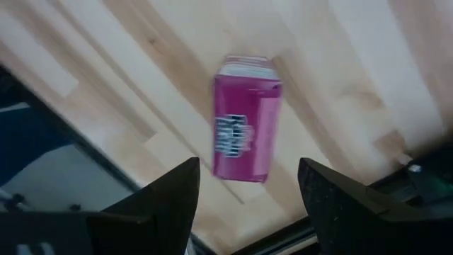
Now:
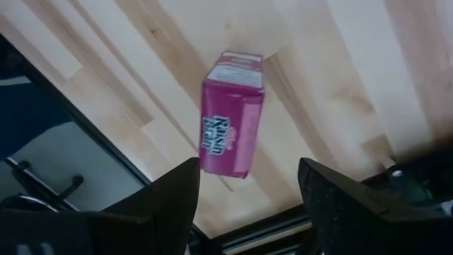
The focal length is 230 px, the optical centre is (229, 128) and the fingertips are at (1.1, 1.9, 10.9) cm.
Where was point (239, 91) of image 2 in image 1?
[255, 84]
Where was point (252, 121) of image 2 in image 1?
[270, 118]
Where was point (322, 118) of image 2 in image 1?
[331, 117]
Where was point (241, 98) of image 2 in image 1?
[257, 92]
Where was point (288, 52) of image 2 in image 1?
[292, 53]
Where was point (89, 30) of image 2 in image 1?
[85, 45]
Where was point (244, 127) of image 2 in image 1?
[262, 124]
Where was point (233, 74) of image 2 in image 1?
[244, 69]
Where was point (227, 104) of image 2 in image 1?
[242, 100]
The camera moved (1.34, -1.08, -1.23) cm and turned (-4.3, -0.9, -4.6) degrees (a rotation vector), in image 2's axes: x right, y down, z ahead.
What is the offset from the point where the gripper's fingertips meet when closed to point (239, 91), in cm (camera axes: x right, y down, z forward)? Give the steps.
In image 1: (255, 84)
Lens distortion: small
Corrected for the turn = (255, 84) rotated by (4.3, 0.9, 4.6) degrees = (263, 68)
Parallax in x = 263 - 239 = 24 px
Pixels from centre = 263 - 229 = 34 px
Depth = (focal length * move right - pixels from centre * move ahead) / parallax = (230 * 1.34 - 34 * (-1.23)) / 24 = (308.2 - (-41.82)) / 24 = 350.02 / 24 = 14.6 cm
Right of the camera = (x - centre x) * depth / focal length = (239 - 229) * 14.6 / 230 = 0.6 cm
Down from the camera = (y - centre y) * depth / focal length = (91 - 128) * 14.6 / 230 = -2.3 cm
From the fingertips = (right, down, depth) - fingertips = (0.6, -2.3, 14.6) - (1.1, 1.9, 10.9) = (-0.5, -4.2, 3.7) cm
If I closed now, would that point be between the fingertips? no
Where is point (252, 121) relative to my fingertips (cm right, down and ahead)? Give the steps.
In image 1: (270, 118)
Lens distortion: small
Corrected for the turn = (270, 118) rotated by (4.3, 0.9, 4.6) degrees = (275, 104)
Parallax in x = 275 - 252 = 23 px
Pixels from centre = 275 - 229 = 46 px
Depth = (focal length * move right - pixels from centre * move ahead) / parallax = (230 * 1.34 - 46 * (-1.23)) / 23 = (308.2 - (-56.58)) / 23 = 364.78 / 23 = 15.9 cm
Right of the camera = (x - centre x) * depth / focal length = (252 - 229) * 15.9 / 230 = 1.6 cm
Down from the camera = (y - centre y) * depth / focal length = (121 - 128) * 15.9 / 230 = -0.5 cm
From the fingertips = (right, down, depth) - fingertips = (1.6, -0.5, 15.9) - (1.1, 1.9, 10.9) = (0.5, -2.4, 5.0) cm
If I closed now, would that point be between the fingertips? no
